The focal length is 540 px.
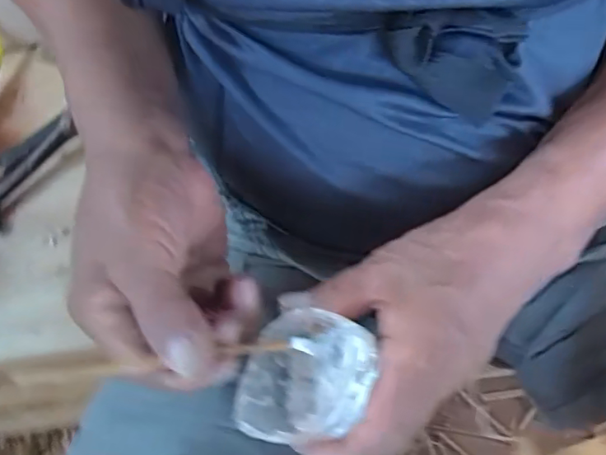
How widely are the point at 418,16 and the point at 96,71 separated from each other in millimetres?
162

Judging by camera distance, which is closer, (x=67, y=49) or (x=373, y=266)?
(x=373, y=266)

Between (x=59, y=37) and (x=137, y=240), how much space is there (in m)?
0.139

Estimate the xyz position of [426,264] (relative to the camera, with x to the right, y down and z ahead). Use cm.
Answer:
(5.4, 1.6, 23.3)

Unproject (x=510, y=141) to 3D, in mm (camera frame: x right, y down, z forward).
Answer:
(107, -44, 273)

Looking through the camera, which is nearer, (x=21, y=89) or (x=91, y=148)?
(x=91, y=148)

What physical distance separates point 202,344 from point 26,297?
1.262 ft

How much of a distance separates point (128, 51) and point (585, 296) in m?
0.302

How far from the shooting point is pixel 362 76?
0.852ft

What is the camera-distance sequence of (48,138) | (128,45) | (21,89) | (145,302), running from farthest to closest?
(21,89)
(48,138)
(128,45)
(145,302)

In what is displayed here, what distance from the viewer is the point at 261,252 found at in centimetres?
34.4

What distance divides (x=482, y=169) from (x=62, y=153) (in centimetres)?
45.5

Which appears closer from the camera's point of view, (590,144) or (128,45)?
(590,144)

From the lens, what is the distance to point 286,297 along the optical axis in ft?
0.853

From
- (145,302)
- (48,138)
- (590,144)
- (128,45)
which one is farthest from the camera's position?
(48,138)

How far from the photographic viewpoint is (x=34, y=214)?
555mm

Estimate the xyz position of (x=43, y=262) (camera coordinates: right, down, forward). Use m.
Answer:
(-0.254, 0.034, 0.548)

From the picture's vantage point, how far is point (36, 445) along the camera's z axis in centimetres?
78.4

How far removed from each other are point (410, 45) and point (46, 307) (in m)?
0.441

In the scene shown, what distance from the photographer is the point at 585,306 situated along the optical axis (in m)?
0.328

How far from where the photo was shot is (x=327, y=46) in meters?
0.259

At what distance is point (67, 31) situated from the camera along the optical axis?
292 millimetres

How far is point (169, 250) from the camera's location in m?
0.234
